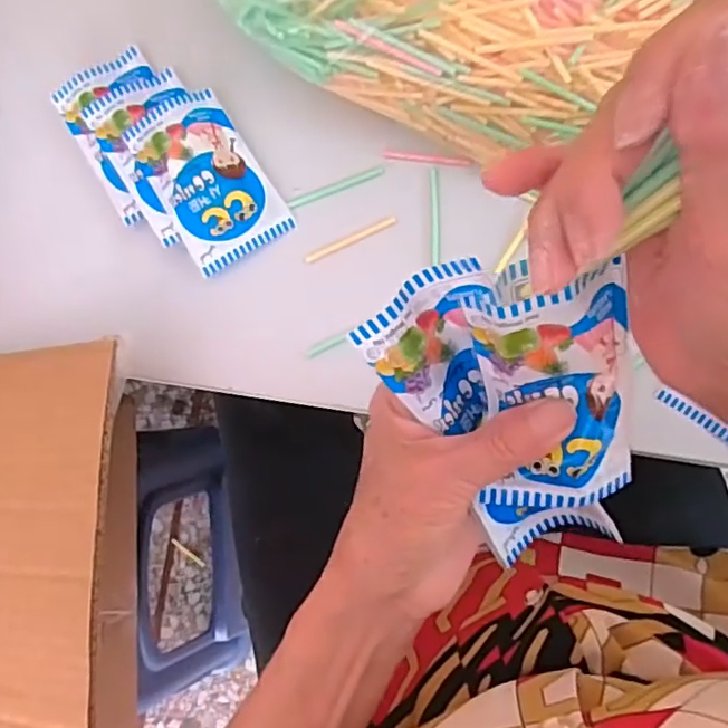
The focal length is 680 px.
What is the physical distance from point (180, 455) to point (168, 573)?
0.652 feet

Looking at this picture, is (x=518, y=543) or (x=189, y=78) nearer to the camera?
(x=518, y=543)

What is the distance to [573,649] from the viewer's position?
340 millimetres

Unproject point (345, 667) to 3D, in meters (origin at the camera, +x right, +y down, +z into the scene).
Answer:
(-0.008, 0.126, 0.281)

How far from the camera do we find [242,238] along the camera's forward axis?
41.7 cm

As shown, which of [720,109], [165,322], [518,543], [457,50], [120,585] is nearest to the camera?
[720,109]

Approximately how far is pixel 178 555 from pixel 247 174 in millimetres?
802

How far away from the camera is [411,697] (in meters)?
0.37

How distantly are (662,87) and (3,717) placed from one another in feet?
1.34

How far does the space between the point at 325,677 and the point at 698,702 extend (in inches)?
5.56

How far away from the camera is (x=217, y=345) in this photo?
0.41m

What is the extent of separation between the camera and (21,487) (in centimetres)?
37.0

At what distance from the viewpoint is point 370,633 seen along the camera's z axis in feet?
0.91

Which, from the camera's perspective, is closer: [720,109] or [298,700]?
[720,109]

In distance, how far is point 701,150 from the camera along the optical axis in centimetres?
16.5

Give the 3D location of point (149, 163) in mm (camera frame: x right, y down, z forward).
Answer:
(-132, -123, 416)

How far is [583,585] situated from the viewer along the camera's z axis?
16.16 inches

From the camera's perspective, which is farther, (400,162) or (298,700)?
(400,162)

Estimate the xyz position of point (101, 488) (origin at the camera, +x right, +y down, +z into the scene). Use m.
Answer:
(-0.135, 0.064, 0.347)

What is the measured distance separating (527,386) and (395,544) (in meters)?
0.08

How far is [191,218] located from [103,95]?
0.10m

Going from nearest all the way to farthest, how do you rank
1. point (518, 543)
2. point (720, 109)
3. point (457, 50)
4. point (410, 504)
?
point (720, 109)
point (410, 504)
point (518, 543)
point (457, 50)

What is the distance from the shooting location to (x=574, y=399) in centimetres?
24.6
